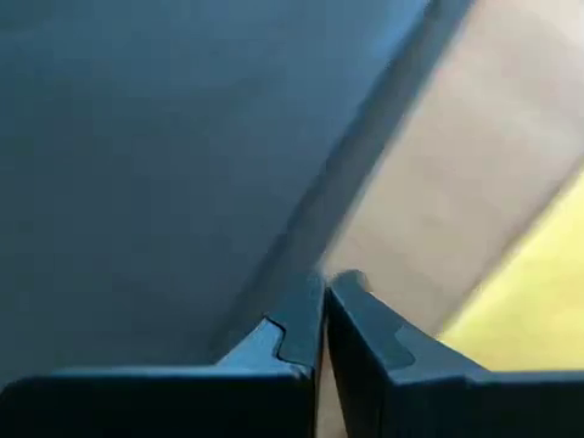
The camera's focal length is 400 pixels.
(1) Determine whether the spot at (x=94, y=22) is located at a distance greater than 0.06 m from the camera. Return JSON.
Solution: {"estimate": true}
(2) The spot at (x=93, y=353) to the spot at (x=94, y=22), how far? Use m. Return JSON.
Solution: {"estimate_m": 0.102}
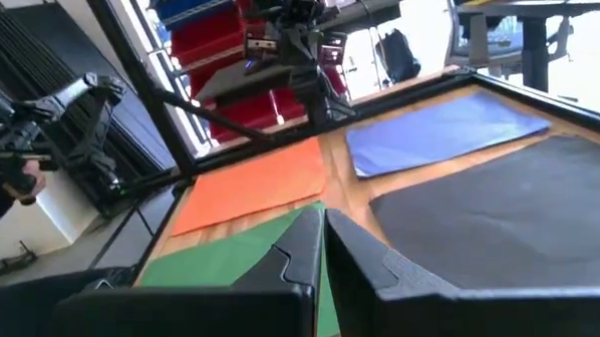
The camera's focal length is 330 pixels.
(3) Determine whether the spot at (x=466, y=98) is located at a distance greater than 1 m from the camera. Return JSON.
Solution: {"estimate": false}
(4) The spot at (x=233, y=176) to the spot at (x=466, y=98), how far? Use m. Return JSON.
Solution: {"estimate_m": 0.527}
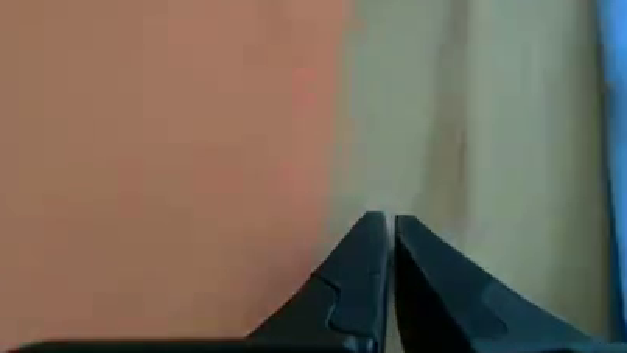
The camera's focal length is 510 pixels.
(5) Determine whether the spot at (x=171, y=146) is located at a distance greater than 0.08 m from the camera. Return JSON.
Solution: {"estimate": true}
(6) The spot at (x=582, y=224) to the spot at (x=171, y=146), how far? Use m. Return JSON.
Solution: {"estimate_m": 0.095}
